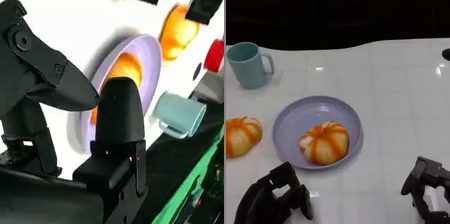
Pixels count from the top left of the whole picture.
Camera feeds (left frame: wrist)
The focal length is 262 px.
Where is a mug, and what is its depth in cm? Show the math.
Pixel: (180, 113)
Edge pixels: (170, 135), (184, 98)
Size in pixels = sqrt((184 - 170)^2 + (135 - 98)^2) = 40 px
Actual size ≈ 8.9 cm
Depth = focal length * actual size / size in pixels = 262 * 8.9 / 40 = 58.3 cm
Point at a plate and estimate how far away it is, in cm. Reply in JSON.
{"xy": [151, 51], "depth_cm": 39.7}
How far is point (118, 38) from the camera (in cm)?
33.6
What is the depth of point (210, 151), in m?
1.118
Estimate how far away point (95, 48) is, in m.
0.303
